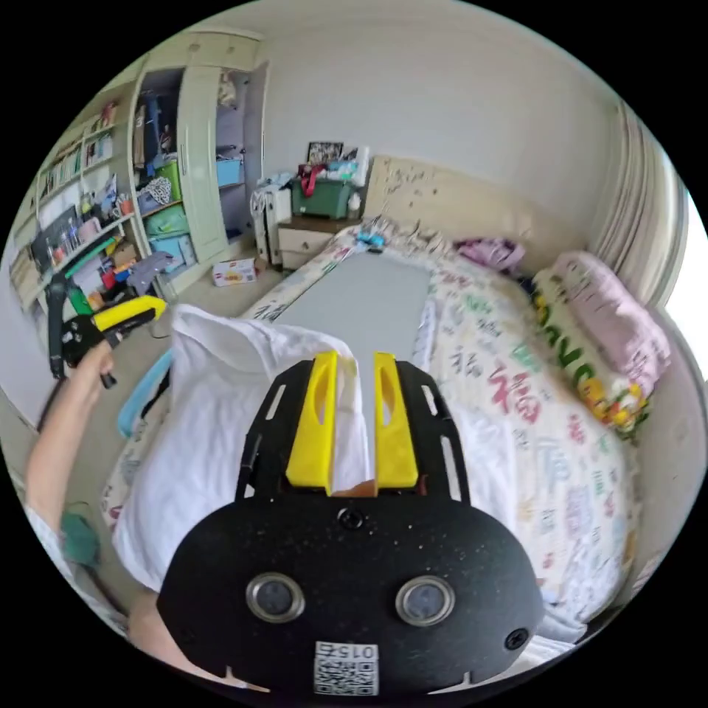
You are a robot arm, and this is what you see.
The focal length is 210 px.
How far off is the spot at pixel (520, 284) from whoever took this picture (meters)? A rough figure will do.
~1.2m
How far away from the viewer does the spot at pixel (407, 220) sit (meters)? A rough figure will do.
~1.5m
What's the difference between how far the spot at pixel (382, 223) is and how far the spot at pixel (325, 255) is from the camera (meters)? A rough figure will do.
~0.3m
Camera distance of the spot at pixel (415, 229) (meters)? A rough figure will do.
~1.4m
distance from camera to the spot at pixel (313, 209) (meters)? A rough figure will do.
~1.5m
